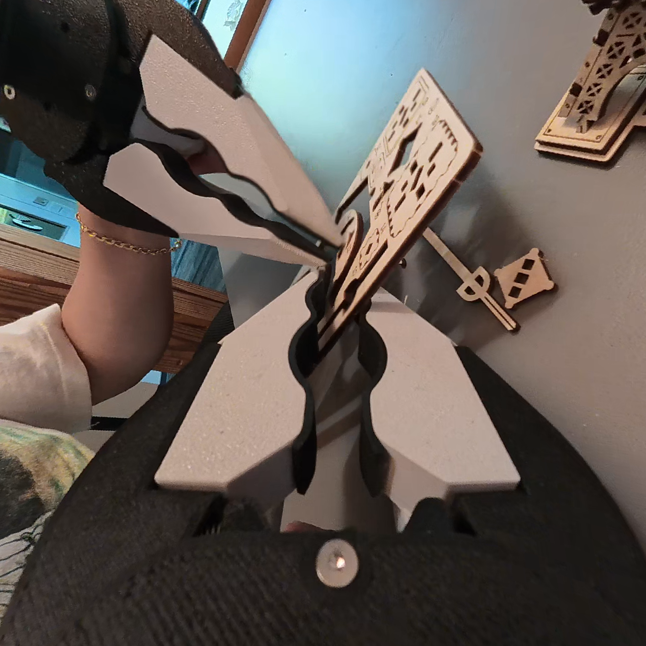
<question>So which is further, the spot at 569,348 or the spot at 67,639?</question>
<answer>spot at 569,348</answer>
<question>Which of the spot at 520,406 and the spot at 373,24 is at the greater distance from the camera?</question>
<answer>spot at 373,24</answer>
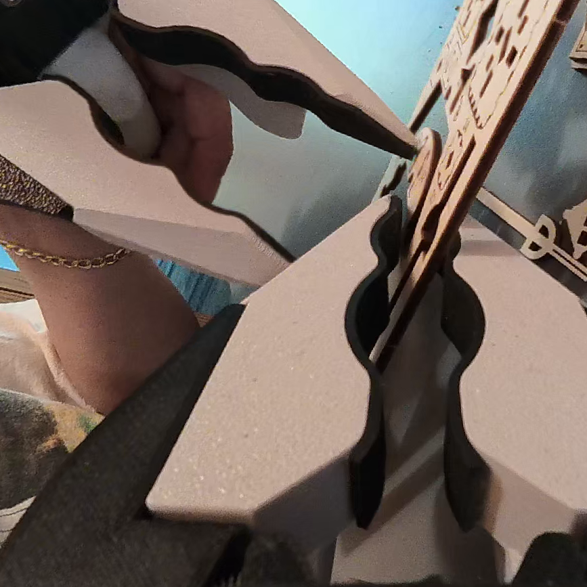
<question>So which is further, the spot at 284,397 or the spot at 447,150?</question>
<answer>spot at 447,150</answer>
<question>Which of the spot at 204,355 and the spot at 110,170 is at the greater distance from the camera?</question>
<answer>spot at 110,170</answer>
